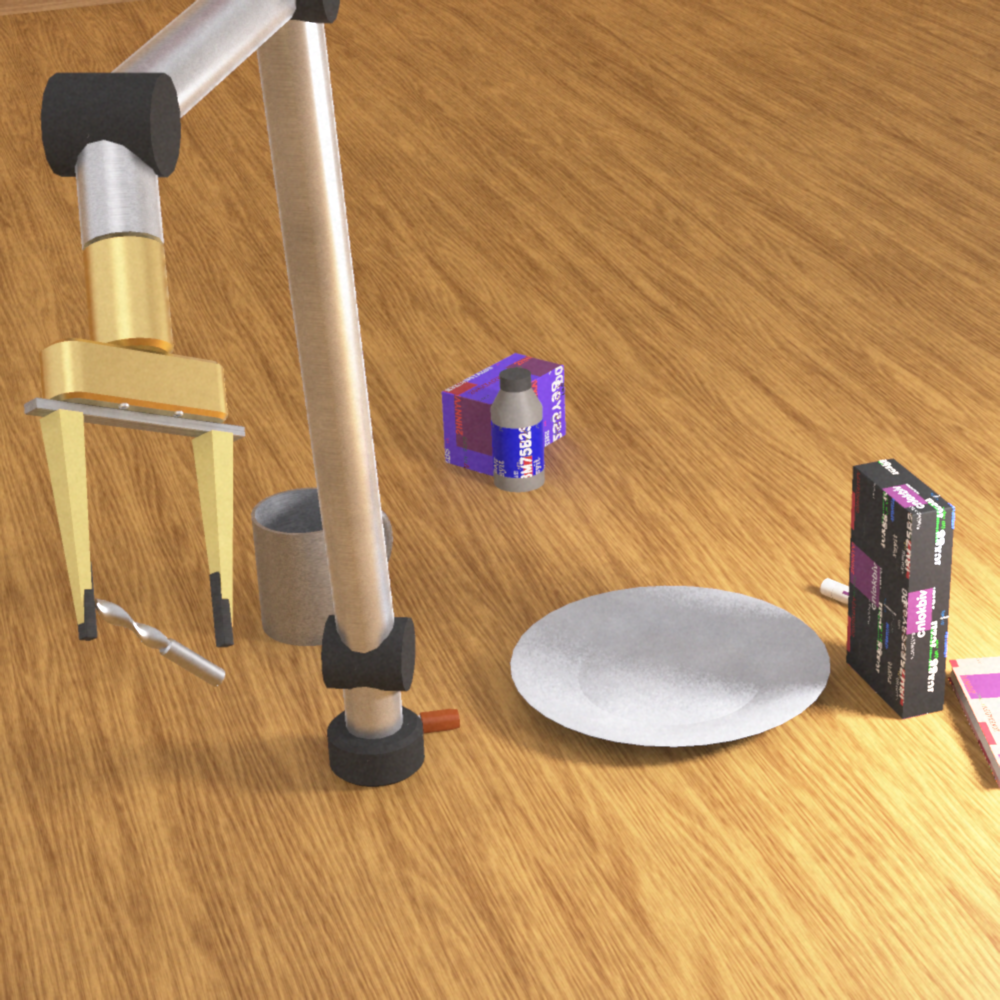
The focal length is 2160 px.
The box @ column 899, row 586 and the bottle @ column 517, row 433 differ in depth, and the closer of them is the box.
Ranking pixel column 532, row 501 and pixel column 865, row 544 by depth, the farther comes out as pixel column 532, row 501.
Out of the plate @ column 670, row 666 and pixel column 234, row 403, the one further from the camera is pixel column 234, row 403.
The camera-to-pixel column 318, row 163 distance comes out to 4.4ft.
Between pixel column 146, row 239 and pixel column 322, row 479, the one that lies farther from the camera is pixel column 322, row 479.
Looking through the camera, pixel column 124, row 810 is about 5.2ft away.
